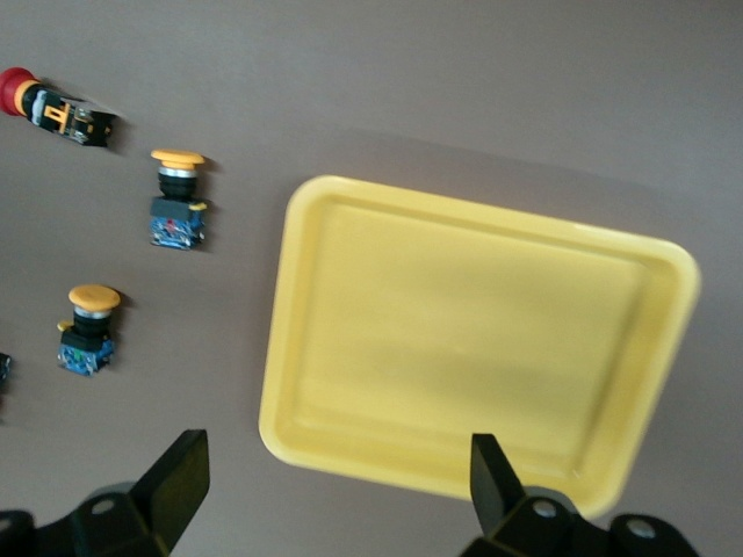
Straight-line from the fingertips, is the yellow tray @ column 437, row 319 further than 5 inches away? yep
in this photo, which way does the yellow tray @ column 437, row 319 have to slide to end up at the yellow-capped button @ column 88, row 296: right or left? left
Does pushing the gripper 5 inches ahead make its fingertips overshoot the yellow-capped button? nope
